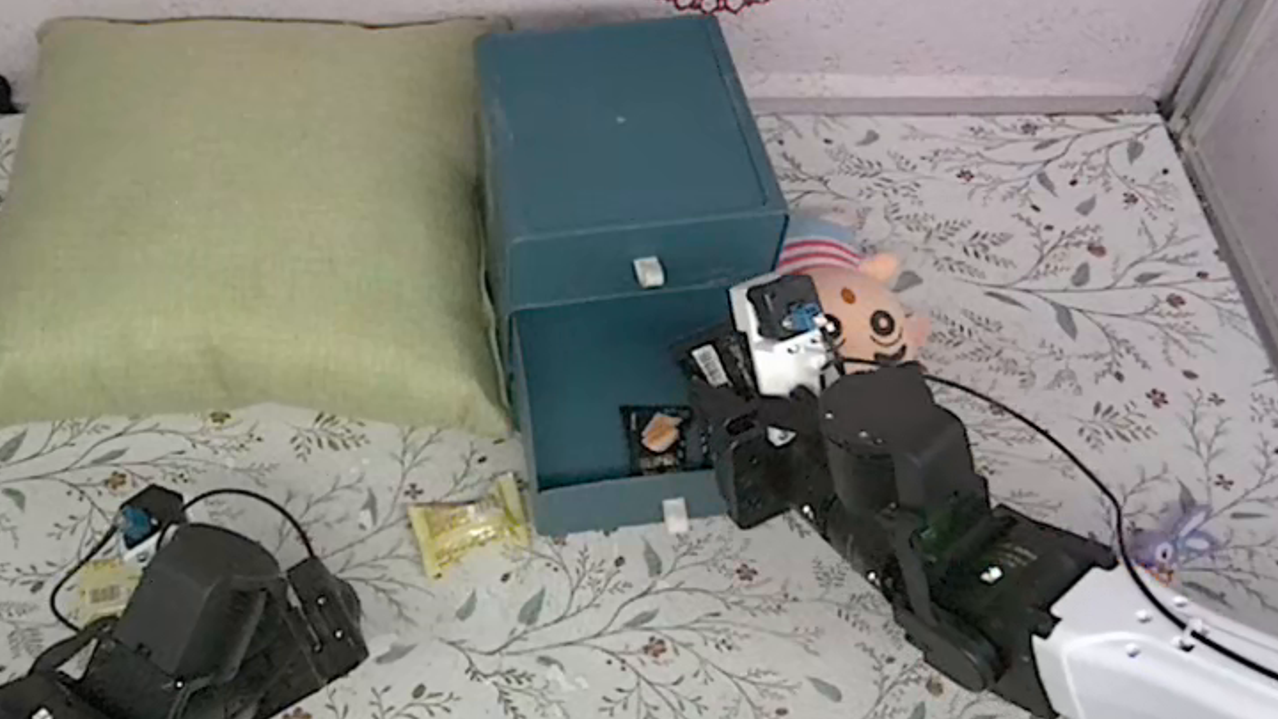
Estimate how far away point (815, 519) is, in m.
0.72
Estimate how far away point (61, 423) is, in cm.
102.5
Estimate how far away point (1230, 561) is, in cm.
95.5
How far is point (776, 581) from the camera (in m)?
0.94
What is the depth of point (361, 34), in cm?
117.2
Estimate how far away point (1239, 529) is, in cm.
97.1
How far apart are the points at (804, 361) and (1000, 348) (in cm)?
41.9
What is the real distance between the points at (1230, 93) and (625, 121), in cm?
67.6
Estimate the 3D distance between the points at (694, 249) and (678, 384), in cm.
9.4
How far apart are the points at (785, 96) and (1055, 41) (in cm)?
25.5
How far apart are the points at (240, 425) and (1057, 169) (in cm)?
75.8
